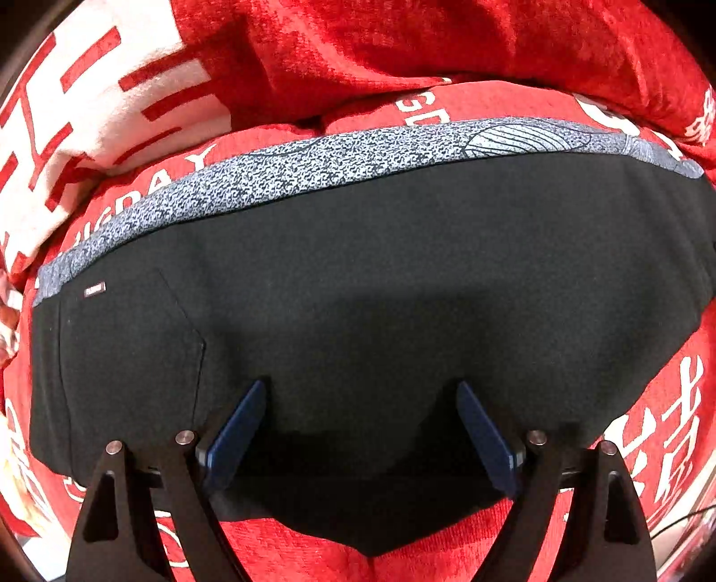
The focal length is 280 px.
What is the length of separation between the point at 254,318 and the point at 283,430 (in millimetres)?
52

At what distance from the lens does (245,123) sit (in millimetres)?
177

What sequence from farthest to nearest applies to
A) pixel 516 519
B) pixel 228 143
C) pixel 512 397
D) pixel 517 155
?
pixel 228 143 > pixel 517 155 > pixel 512 397 > pixel 516 519

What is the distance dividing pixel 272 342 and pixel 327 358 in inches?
1.02

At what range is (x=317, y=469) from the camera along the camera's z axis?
0.10 m

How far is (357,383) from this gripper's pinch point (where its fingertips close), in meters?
0.02

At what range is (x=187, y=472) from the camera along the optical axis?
2.13 inches

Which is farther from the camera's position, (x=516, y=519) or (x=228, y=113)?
(x=228, y=113)

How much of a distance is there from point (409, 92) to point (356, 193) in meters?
0.11

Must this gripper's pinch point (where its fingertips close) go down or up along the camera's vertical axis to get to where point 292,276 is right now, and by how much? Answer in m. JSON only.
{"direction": "up", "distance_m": 0.048}

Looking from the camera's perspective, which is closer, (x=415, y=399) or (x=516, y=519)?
(x=516, y=519)

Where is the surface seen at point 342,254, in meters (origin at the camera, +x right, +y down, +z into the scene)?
(-0.008, -0.023, 0.123)

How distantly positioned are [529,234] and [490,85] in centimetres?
13.4

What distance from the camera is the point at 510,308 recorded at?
111 millimetres

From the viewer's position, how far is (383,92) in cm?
15.3

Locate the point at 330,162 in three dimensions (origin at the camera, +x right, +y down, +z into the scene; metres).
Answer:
(-0.016, -0.073, 0.128)

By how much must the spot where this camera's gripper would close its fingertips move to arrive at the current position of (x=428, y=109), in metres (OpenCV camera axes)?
(0.045, -0.164, 0.015)

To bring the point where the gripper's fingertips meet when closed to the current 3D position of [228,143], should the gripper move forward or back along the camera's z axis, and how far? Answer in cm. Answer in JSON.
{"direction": "forward", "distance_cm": 3.1}

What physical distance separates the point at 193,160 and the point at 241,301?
12.4 cm

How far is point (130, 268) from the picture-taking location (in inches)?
5.18

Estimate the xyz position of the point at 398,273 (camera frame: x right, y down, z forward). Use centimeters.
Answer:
(1.6, -1.4, 11.9)

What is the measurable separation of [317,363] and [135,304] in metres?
0.12

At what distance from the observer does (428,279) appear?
0.12 m

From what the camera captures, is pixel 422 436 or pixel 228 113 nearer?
pixel 422 436

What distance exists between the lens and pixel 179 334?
122mm

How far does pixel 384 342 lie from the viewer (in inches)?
4.49

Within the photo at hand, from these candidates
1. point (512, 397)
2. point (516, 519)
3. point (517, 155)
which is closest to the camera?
point (516, 519)
